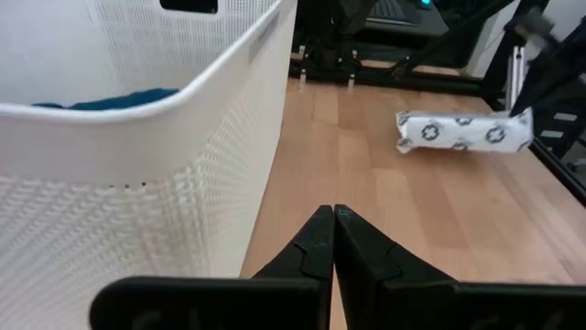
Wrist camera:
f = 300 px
Given the spot at column 516, row 207 and the spot at column 279, row 269, return the one farther from the camera. the spot at column 516, row 207
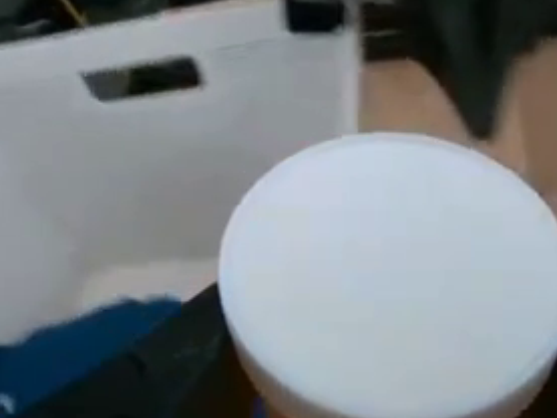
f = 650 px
Given the spot at column 183, row 288 and the spot at column 214, row 344, return the one farther from the camera. the spot at column 183, row 288
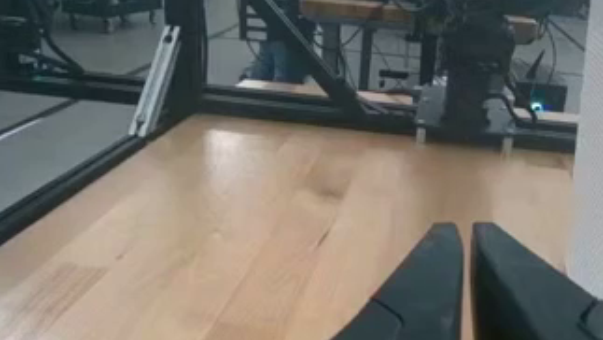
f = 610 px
Given the spot at column 221, row 301 and the spot at column 88, row 120, return the one farther from the camera. the spot at column 88, row 120
